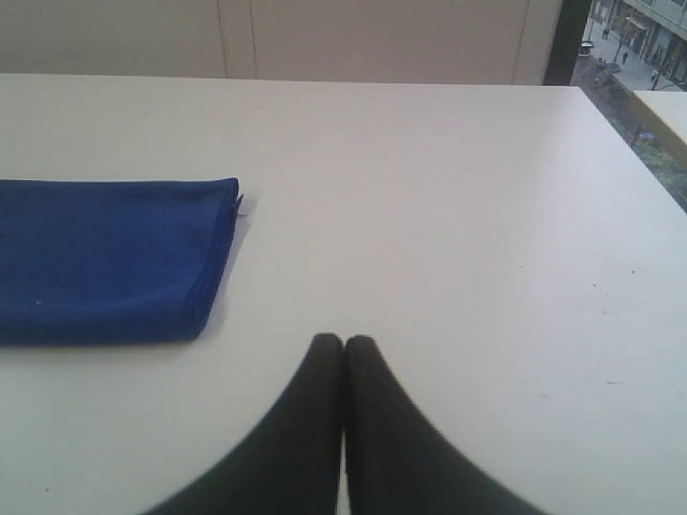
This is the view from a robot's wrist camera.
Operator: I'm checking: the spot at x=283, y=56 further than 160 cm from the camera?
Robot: No
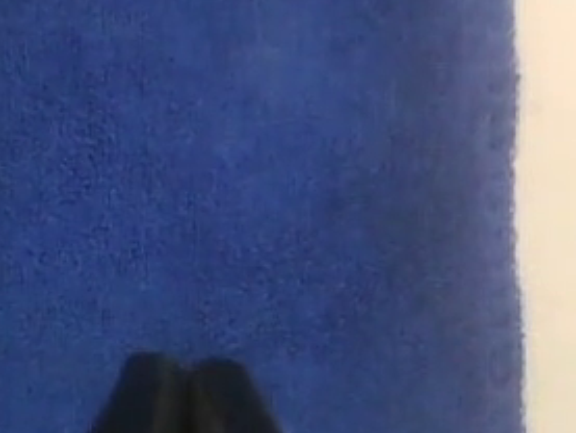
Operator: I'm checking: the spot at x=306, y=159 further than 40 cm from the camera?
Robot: No
